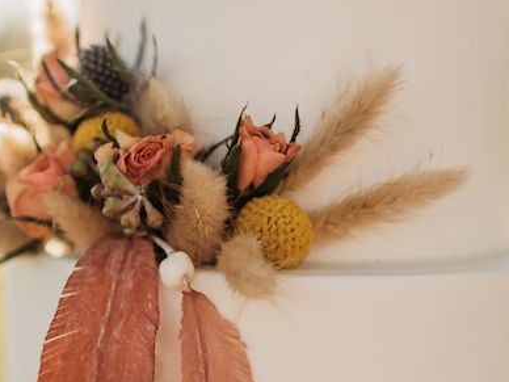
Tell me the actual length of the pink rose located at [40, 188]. about 3.5 centimetres
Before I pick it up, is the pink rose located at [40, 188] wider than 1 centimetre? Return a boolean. true
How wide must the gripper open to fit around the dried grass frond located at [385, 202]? about 1.3 centimetres
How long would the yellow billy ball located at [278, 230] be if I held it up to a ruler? about 2.7 centimetres
